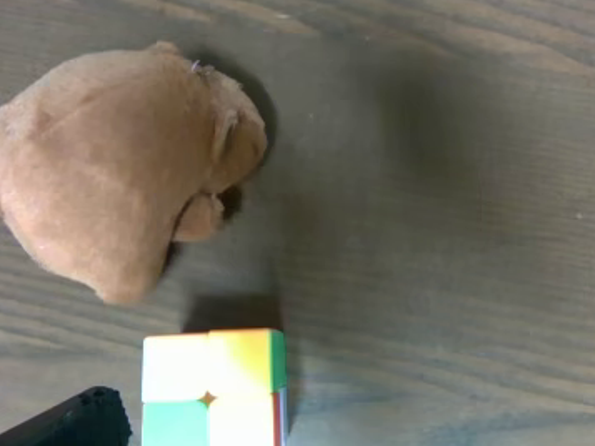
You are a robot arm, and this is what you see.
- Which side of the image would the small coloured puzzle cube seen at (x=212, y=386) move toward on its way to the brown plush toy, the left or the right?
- Left.
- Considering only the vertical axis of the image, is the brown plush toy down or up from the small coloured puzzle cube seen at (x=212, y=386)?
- Up.
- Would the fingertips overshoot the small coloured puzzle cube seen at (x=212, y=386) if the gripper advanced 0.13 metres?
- Yes.
